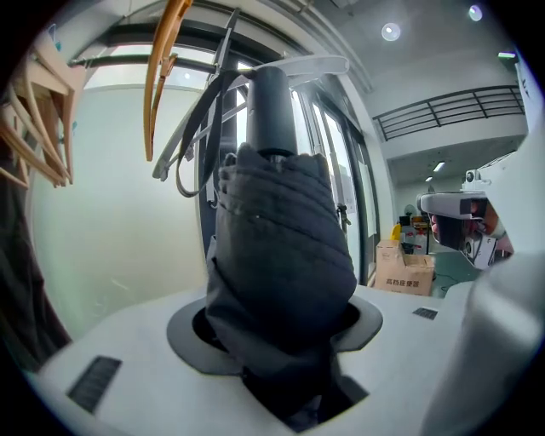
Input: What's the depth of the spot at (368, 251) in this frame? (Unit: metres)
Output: 1.397 m
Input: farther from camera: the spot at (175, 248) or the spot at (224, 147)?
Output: the spot at (224, 147)
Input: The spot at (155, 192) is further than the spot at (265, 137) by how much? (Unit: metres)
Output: 0.274 m
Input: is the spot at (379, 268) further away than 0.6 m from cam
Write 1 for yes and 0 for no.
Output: 1
